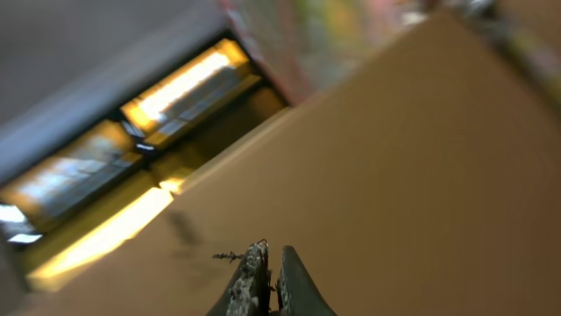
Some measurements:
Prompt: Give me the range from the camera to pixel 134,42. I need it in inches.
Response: approx. 76.1 in

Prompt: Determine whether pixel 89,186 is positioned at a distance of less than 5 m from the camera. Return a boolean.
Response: true

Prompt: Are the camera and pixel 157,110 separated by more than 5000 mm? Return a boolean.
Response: false

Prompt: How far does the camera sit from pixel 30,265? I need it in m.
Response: approx. 2.397 m

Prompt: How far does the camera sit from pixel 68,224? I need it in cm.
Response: approx. 243.3 cm

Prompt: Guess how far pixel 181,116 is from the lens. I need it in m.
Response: approx. 2.392 m

